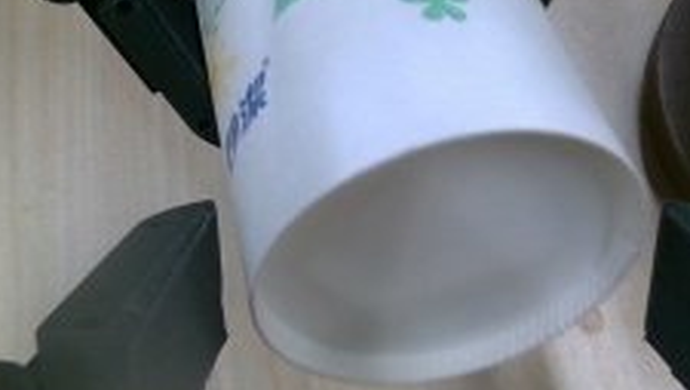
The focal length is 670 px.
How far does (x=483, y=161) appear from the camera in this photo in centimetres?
7.7

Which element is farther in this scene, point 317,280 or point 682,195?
point 682,195

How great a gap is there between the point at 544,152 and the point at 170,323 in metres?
0.047

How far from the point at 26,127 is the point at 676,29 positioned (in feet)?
0.560

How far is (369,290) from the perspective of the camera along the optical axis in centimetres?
9.4

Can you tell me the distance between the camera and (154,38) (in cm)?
11.9

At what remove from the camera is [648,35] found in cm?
17.0

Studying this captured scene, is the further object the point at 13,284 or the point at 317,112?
the point at 13,284

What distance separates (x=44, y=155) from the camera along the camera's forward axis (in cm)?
18.2

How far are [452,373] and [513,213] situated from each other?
0.102 ft

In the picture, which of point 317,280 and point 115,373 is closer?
point 115,373

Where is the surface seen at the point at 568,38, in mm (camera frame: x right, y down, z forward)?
(59, -41, 173)

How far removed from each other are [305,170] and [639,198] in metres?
0.042

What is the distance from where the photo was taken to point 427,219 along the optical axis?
0.085 meters

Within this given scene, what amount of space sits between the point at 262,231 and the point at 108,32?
6.1 centimetres

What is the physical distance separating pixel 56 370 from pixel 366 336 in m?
0.046

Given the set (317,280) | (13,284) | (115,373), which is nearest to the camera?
(115,373)

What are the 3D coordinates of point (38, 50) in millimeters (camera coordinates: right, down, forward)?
(-87, -41, 195)

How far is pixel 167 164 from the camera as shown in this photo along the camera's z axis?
0.577ft

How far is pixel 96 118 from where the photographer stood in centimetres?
18.4

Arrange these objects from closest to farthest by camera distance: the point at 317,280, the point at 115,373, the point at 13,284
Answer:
the point at 115,373, the point at 317,280, the point at 13,284

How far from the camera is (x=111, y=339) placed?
0.066 m

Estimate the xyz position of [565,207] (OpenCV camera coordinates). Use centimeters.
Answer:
(2.9, 0.2, 8.6)
